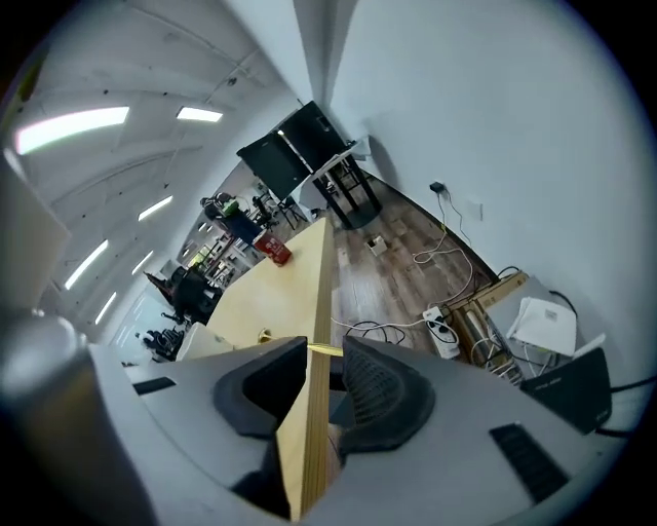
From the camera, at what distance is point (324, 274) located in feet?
0.84

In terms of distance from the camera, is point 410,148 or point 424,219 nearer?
point 410,148

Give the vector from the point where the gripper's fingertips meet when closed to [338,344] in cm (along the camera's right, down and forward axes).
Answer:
(8.7, 51.6, 84.5)

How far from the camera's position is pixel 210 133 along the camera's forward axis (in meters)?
2.93

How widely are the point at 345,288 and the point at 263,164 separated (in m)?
1.11

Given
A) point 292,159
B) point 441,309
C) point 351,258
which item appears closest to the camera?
point 441,309

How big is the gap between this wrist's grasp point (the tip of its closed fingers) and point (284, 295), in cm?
18.1

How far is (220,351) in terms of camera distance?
22.3 cm

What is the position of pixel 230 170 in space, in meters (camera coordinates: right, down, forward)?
(-2.790, -2.598, 3.727)

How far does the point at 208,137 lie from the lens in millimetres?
3004

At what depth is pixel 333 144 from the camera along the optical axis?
1078 mm

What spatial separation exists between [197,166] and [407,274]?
581.4 centimetres

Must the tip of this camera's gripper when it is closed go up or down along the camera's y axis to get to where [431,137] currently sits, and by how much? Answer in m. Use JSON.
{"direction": "up", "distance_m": 0.606}

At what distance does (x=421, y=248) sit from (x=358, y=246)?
60.1 cm

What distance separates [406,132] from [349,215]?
4.484ft

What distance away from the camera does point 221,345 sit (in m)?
0.23

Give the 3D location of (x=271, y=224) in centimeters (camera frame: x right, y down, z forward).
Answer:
(-174.4, -110.5, 472.0)

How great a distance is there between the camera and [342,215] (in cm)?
170.2

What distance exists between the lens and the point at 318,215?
2748 mm

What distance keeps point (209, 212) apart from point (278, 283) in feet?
9.22

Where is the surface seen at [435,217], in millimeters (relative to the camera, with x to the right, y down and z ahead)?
(795, -304, 968)

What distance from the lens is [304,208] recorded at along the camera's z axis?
155.4 centimetres

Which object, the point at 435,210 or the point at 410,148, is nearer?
the point at 410,148

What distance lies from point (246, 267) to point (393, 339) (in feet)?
12.24

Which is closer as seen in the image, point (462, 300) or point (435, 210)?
point (462, 300)

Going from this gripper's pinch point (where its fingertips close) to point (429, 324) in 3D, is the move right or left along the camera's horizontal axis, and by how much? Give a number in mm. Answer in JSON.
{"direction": "right", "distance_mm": 453}

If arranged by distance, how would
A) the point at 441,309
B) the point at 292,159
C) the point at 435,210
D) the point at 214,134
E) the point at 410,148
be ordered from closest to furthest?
the point at 441,309
the point at 410,148
the point at 435,210
the point at 292,159
the point at 214,134
